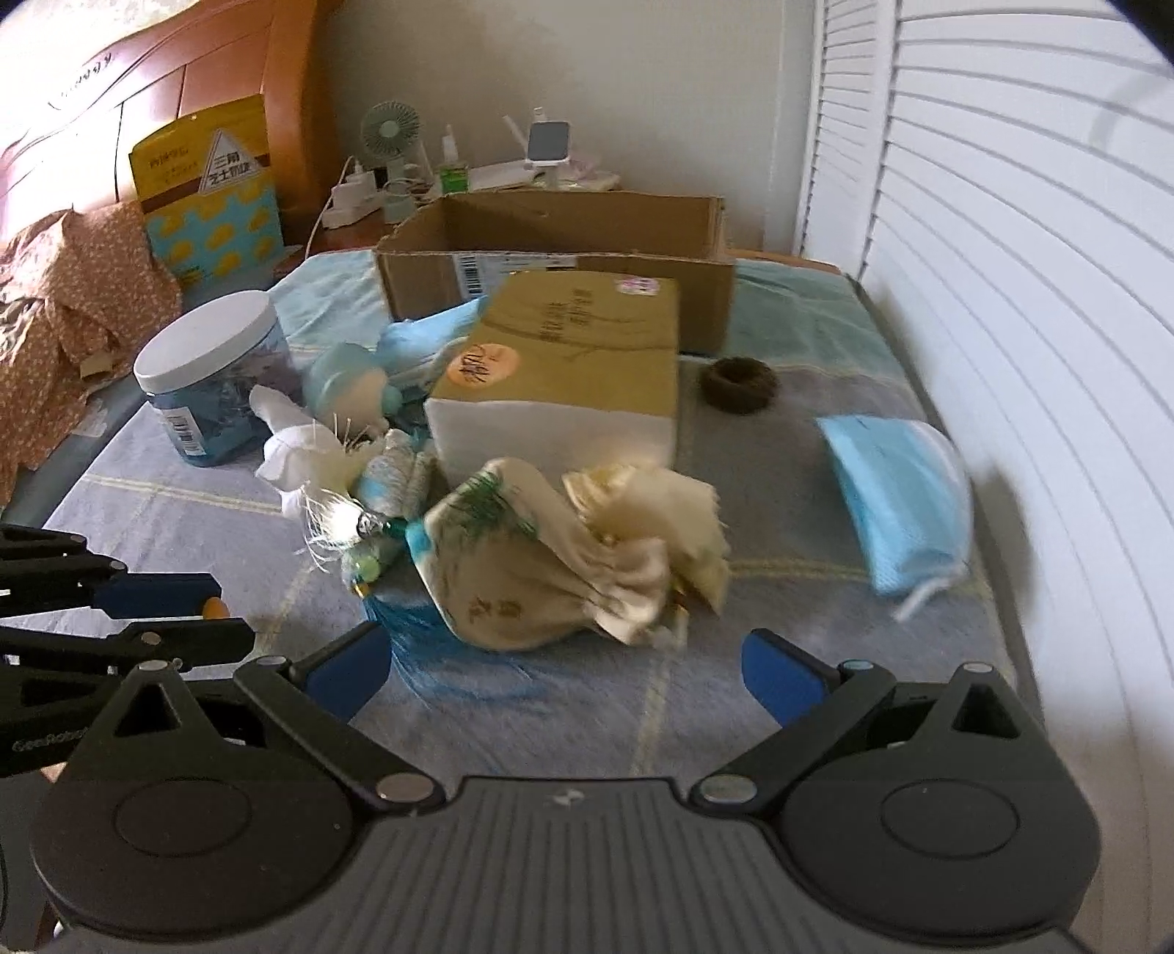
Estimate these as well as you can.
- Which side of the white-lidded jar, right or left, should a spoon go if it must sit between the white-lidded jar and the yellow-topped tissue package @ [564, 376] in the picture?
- Right
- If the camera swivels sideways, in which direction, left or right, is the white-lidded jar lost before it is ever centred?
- Right
